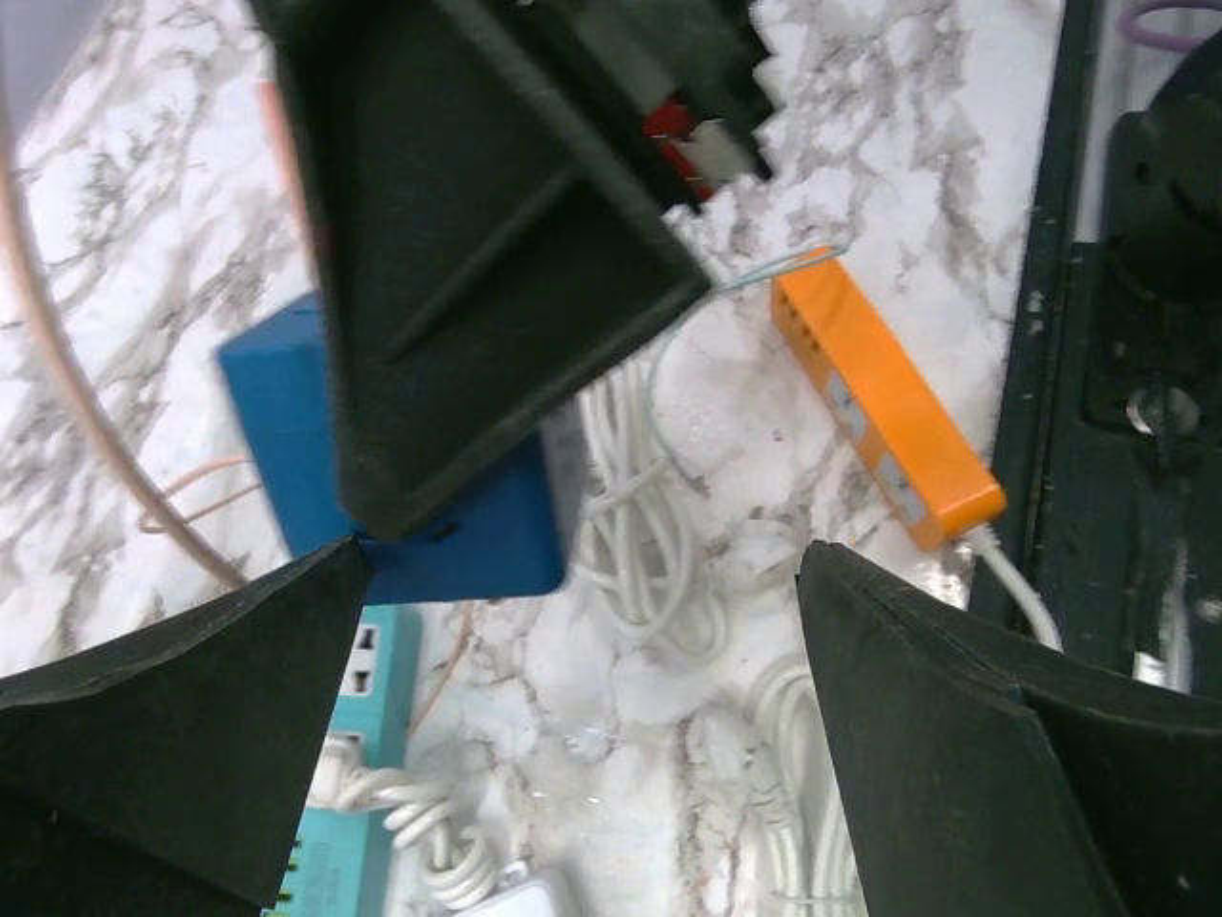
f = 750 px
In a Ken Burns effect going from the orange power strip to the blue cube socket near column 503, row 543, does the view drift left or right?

left

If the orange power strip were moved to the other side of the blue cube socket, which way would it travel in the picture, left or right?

left

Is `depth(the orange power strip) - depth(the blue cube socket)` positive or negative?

positive

